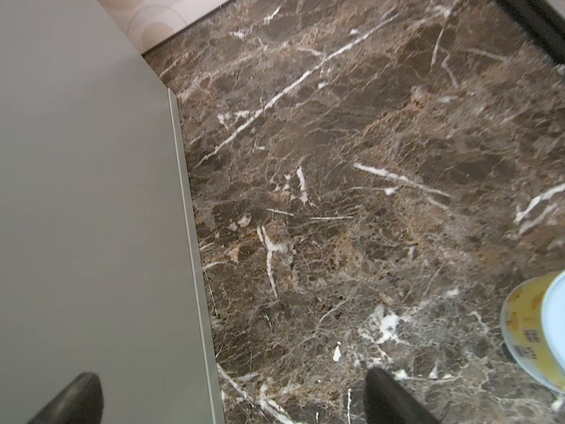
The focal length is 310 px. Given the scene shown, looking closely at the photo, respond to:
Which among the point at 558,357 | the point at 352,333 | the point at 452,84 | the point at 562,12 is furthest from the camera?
the point at 562,12

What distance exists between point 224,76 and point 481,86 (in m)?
0.28

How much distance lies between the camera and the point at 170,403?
0.22 meters

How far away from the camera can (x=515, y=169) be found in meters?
0.29

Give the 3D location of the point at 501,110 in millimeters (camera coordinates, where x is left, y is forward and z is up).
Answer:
(-190, 312, 85)

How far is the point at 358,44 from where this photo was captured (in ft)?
1.22

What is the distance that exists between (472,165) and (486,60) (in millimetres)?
105

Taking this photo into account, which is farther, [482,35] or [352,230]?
[482,35]

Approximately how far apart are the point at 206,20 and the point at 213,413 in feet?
1.56

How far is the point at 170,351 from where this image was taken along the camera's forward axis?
23.4 centimetres

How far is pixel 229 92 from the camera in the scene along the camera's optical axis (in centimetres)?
39.7

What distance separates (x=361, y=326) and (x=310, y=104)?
8.84 inches

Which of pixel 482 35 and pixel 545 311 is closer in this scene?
pixel 545 311

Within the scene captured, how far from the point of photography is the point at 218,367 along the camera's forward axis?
0.29 metres

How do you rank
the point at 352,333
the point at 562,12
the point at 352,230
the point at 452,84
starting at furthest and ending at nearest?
the point at 562,12
the point at 452,84
the point at 352,230
the point at 352,333

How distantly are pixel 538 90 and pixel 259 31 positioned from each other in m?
0.30

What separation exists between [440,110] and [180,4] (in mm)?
400

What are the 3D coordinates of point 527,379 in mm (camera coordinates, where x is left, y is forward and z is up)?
(-167, 249, -110)

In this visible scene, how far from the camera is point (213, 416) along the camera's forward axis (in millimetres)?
264

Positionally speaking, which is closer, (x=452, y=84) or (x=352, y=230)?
(x=352, y=230)

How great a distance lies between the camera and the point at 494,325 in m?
0.26

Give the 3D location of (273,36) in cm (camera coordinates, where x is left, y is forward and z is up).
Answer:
(1.5, 40.8, 21.5)

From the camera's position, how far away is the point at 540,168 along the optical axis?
0.29m
